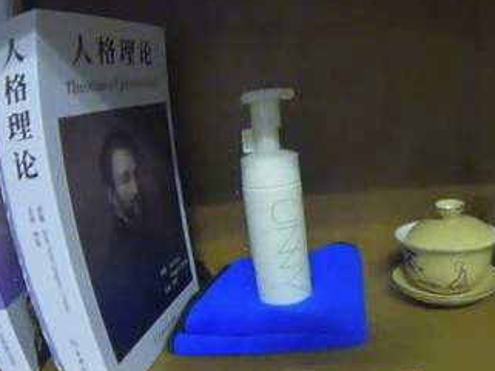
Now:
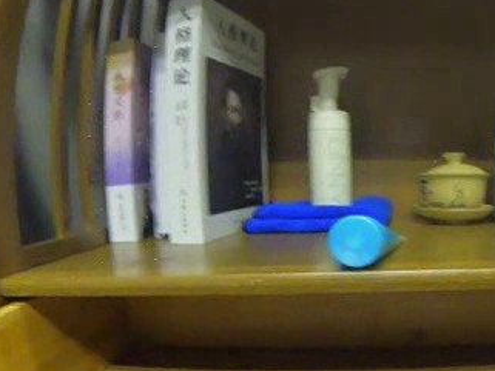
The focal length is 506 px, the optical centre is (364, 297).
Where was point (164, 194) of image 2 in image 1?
[50, 338]
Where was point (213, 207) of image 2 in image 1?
[120, 346]
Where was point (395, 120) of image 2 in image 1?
[362, 137]
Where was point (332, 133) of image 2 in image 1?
[277, 192]
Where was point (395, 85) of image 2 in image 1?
[359, 86]
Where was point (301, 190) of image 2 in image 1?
[240, 253]
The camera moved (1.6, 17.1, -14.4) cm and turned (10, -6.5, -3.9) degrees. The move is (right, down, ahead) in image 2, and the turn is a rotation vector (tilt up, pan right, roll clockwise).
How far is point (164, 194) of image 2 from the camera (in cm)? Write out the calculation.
In image 1: (50, 338)
Lens distortion: too large to triangulate
Depth ~ 42.4 cm
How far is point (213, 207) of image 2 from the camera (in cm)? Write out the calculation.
In image 1: (120, 346)
Lens distortion: too large to triangulate
Depth ~ 43.8 cm
